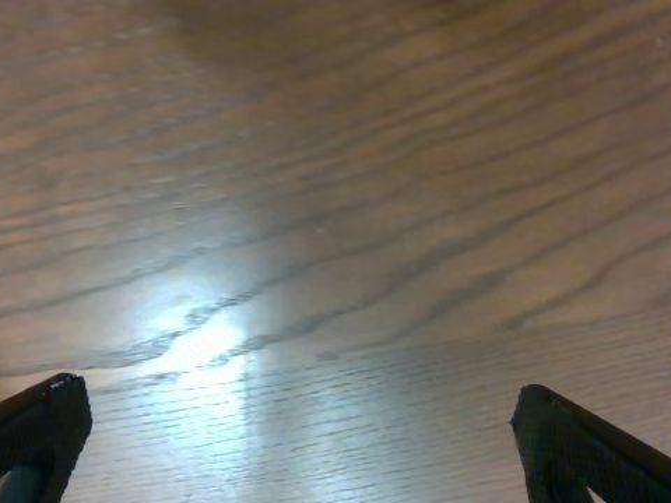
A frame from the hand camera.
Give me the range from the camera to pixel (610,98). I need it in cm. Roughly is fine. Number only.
17
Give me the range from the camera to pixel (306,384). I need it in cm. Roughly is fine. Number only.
21
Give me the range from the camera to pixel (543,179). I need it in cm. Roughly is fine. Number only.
18
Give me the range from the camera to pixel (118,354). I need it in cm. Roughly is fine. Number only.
20
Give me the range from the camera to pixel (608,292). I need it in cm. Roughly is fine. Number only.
20
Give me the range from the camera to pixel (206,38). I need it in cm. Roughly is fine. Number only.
15
